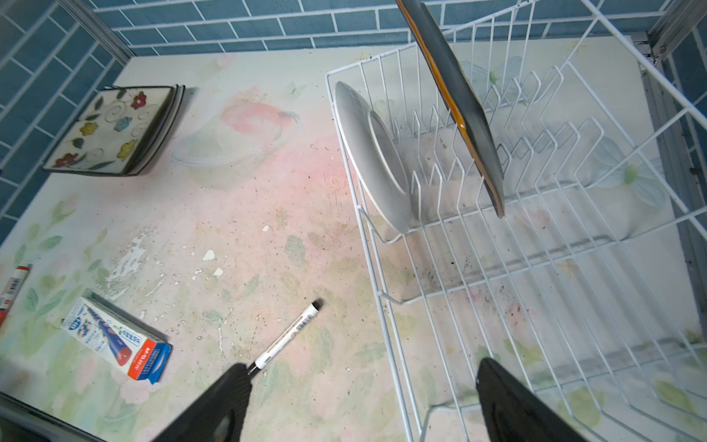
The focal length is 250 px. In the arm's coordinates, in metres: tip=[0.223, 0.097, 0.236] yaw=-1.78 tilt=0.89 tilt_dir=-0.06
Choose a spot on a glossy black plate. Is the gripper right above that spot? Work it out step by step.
Glossy black plate: at (458, 103)
Where the gripper would land: (392, 356)
Gap right in the image ≈ 0.066 m
Gap up in the image ≈ 0.149 m
Image right, in the arm's axes = (cos(yaw), sin(yaw)) = (cos(-1.78), sin(-1.78)) = (-0.208, -0.978)
Image up, in the arm's axes = (-sin(yaw), cos(yaw)) = (0.978, -0.208)
Move = gap right * image right + gap up * image up = 0.066 * (-0.208, -0.978) + 0.149 * (0.978, -0.208) = (0.132, -0.096) m
New position = tip + move = (0.223, 0.097) + (0.132, -0.096) = (0.355, 0.001) m
Distance to move = sqrt(0.132^2 + (-0.096)^2) = 0.163 m
Lined up (within 0.02 m)? 0.163 >= 0.02, so no
